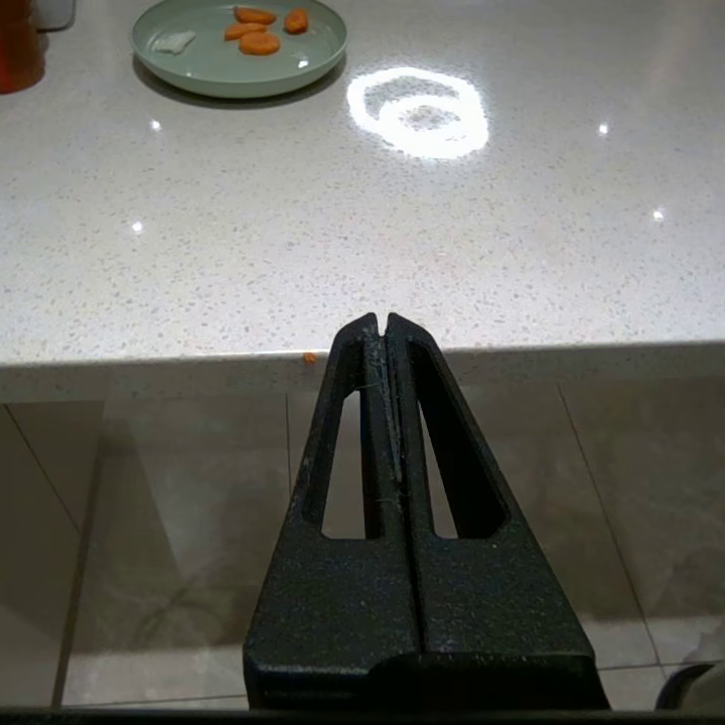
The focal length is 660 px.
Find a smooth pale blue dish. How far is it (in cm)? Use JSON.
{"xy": [215, 71], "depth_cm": 58.7}
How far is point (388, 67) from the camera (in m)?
0.609
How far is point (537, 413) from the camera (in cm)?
142.0
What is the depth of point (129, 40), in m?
0.572
